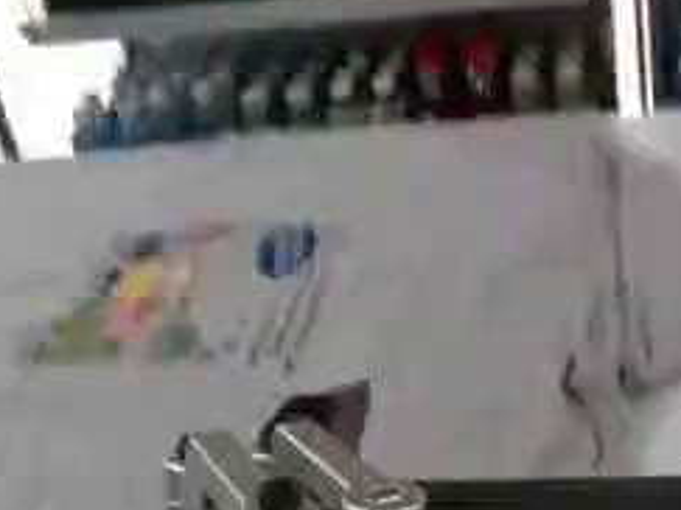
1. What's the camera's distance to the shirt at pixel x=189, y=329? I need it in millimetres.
400 millimeters.
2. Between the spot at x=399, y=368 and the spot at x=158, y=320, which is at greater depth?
The spot at x=158, y=320.
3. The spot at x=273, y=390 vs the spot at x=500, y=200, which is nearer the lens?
The spot at x=273, y=390.
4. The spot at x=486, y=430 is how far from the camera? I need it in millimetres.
314 millimeters.
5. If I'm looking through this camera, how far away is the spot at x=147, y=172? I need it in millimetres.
535 millimeters.
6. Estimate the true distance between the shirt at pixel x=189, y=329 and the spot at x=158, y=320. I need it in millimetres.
16 millimeters.
